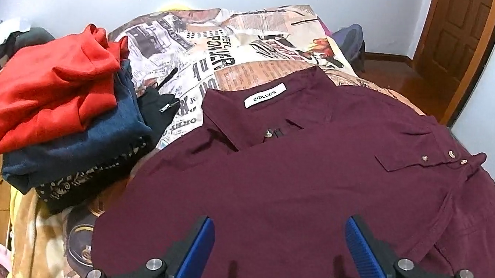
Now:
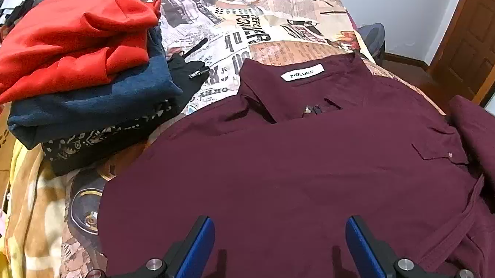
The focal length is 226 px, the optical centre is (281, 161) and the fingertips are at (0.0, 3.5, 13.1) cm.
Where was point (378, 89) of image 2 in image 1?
[343, 100]
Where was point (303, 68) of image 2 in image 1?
[266, 89]
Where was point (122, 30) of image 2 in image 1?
[89, 79]
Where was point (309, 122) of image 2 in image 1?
[270, 146]
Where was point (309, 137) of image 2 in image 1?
[270, 162]
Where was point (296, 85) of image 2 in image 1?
[258, 109]
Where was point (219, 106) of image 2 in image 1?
[187, 139]
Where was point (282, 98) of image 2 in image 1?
[243, 125]
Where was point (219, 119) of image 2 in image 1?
[186, 153]
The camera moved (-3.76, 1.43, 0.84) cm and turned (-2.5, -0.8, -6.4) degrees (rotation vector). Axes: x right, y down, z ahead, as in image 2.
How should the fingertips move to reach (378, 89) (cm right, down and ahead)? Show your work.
Match in image 1: (343, 100)
Lens distortion: too large to triangulate
Depth ≈ 29.1 cm
Right of the camera ≈ 13.9 cm
Down from the camera ≈ -10.4 cm
Offset = (right, down, depth) - fingertips = (13.9, -10.4, 29.1) - (0.0, 3.5, 13.1) = (13.9, -13.9, 16.0) cm
Is that point where the fingertips would close? no
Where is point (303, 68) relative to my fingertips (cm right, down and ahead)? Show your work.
Match in image 1: (266, 89)
Lens distortion: too large to triangulate
Depth ≈ 31.0 cm
Right of the camera ≈ 3.3 cm
Down from the camera ≈ -13.6 cm
Offset = (right, down, depth) - fingertips = (3.3, -13.6, 31.0) - (0.0, 3.5, 13.1) = (3.3, -17.1, 17.9) cm
Is that point where the fingertips would close? no
